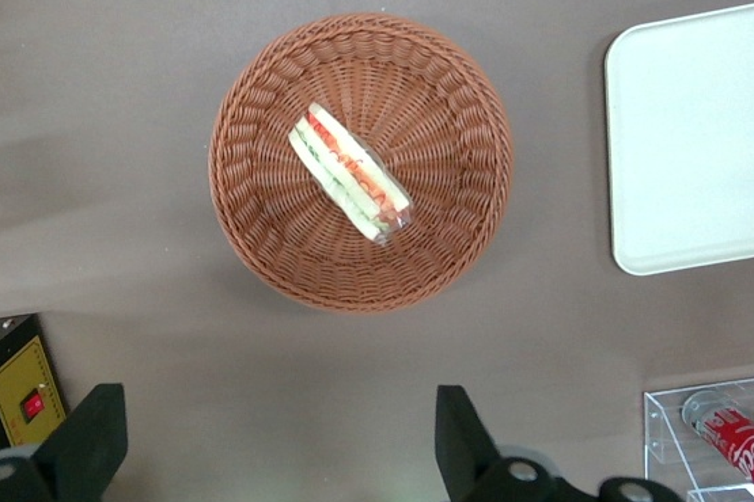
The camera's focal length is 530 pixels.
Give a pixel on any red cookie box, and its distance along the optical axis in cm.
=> The camera can't see the red cookie box from here.
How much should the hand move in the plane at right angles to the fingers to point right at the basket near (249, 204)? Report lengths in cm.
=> 6.4 cm left and 0.8 cm up in the gripper frame.
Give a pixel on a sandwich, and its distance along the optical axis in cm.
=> (347, 171), 47.4 cm
